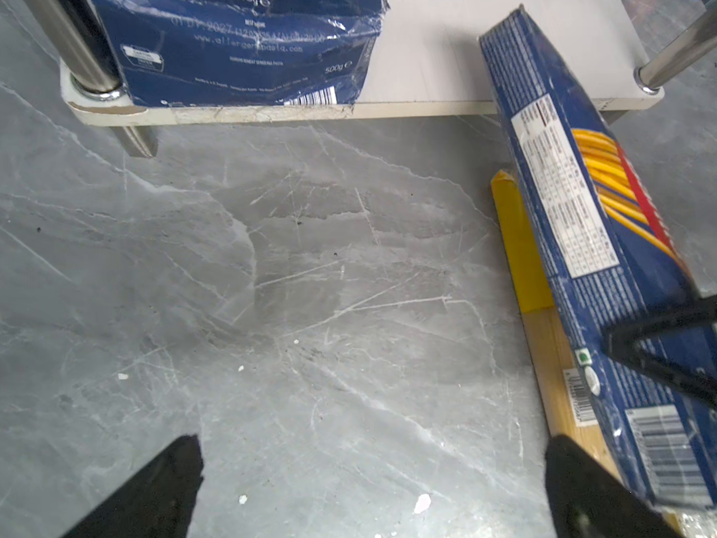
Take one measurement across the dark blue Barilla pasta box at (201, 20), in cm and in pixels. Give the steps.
True span ≈ 13.0 cm
Opposite edges: (101, 20), (382, 20)
Span in the image = 382 − 101 = 281 px
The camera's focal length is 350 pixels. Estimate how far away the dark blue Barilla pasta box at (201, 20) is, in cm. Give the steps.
Distance from the camera = focal length × true span ÷ span in the image = 350 × 13.0 ÷ 281 = 16.2 cm
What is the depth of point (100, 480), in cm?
20.7
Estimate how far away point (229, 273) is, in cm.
25.9
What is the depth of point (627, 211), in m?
0.192
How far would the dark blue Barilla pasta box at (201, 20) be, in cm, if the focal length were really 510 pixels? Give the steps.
Distance from the camera = focal length × true span ÷ span in the image = 510 × 13.0 ÷ 281 = 23.6 cm
